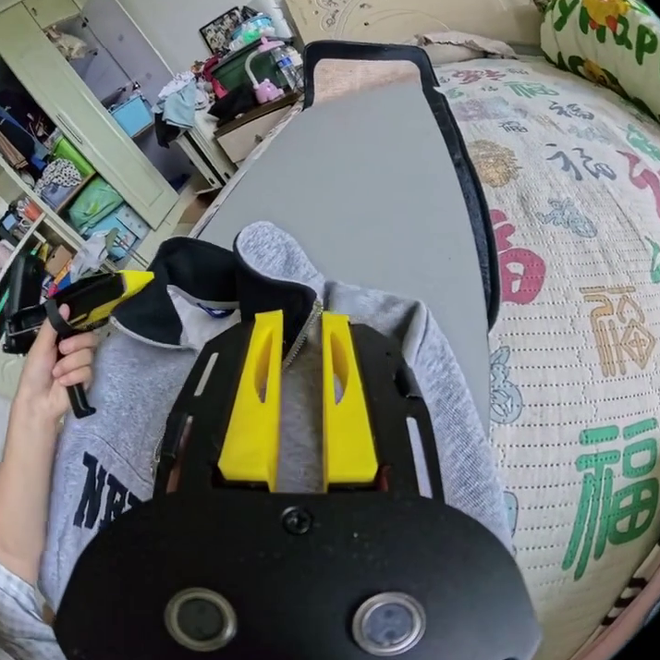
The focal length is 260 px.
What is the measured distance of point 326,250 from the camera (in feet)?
0.951

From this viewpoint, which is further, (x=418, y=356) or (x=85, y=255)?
(x=85, y=255)

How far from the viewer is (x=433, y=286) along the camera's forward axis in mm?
220

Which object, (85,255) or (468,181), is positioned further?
(85,255)

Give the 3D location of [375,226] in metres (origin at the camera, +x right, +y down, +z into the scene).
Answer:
(0.054, -0.117, 0.283)

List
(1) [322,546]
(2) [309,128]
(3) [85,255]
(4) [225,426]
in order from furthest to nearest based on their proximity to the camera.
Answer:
(3) [85,255] → (2) [309,128] → (4) [225,426] → (1) [322,546]

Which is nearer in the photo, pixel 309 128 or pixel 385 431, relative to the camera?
pixel 385 431

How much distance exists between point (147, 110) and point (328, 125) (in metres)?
2.181

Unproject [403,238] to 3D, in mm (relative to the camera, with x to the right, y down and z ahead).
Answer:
(79, -96, 260)

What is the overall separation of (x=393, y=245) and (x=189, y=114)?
1645 mm

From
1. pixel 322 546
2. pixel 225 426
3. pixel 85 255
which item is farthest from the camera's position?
pixel 85 255

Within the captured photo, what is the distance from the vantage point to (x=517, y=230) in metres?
0.227

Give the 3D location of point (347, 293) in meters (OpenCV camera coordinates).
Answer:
(0.015, -0.031, 0.218)

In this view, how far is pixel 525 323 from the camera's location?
0.184 m

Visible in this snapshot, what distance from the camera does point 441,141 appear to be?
346 millimetres

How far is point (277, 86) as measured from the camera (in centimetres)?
100.8

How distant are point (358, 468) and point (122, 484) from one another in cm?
32.9

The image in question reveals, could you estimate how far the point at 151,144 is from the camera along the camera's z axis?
163.5 cm

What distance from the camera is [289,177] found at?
0.448 meters

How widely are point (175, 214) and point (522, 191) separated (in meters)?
2.388

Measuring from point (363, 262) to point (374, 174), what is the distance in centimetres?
18.7

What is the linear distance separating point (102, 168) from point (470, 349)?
2.294 metres

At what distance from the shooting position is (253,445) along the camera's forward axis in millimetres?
64
